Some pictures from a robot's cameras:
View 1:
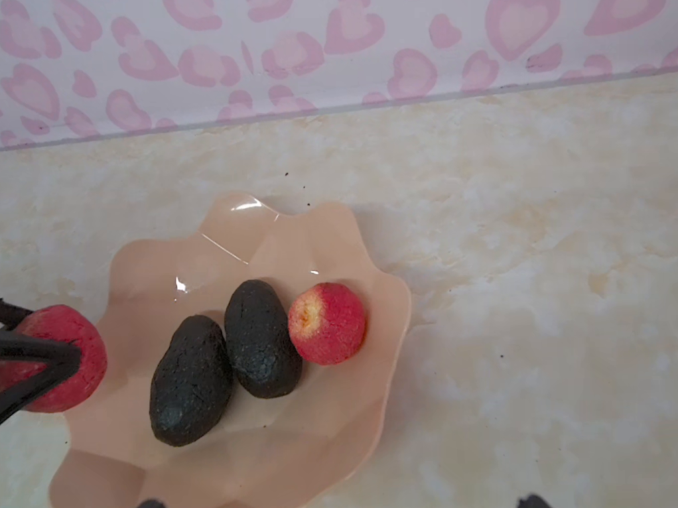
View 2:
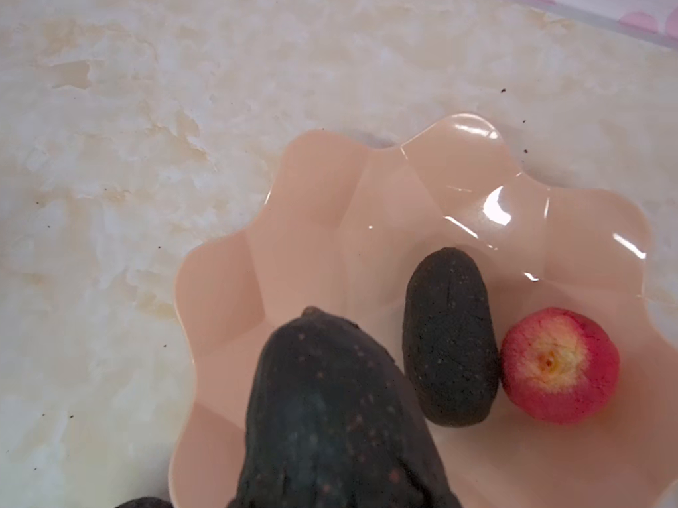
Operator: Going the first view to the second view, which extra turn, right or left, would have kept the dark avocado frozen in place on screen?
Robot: right
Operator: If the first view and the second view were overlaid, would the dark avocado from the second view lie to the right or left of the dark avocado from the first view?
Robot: right
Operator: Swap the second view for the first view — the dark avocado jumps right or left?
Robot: left
